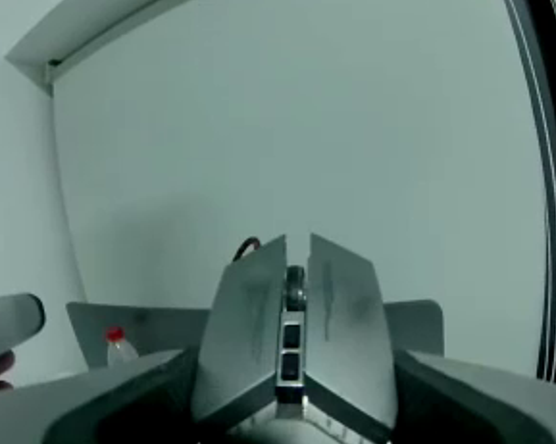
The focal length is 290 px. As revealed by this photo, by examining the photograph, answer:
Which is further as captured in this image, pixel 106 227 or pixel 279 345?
pixel 106 227

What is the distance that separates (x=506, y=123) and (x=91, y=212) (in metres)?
1.05

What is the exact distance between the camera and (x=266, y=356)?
0.10 metres

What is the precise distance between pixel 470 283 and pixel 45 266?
3.691 ft

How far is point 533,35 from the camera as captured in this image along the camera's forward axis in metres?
0.41

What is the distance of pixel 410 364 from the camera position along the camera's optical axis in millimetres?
85

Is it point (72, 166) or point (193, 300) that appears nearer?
point (193, 300)

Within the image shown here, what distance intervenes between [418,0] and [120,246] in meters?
0.92

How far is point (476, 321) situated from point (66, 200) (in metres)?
1.16

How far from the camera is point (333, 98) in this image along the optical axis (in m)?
0.52

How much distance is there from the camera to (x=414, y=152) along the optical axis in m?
0.49

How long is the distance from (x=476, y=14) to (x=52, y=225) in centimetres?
123.3

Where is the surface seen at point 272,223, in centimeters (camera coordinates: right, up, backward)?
(-1.2, -0.4, -60.0)

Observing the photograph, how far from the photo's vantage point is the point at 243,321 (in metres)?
0.11

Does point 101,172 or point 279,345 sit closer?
point 279,345

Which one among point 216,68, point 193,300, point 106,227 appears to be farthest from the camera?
point 106,227

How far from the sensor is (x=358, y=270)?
0.382 ft

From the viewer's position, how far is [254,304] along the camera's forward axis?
0.11 m

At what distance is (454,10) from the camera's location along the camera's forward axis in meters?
0.42

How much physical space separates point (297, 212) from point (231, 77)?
324 millimetres

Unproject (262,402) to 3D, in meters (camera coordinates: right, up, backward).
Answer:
(-0.006, -0.061, -0.088)

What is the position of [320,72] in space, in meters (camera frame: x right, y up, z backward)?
(0.081, 0.294, -0.523)

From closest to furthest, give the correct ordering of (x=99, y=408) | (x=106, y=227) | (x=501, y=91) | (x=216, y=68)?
(x=99, y=408) < (x=501, y=91) < (x=216, y=68) < (x=106, y=227)
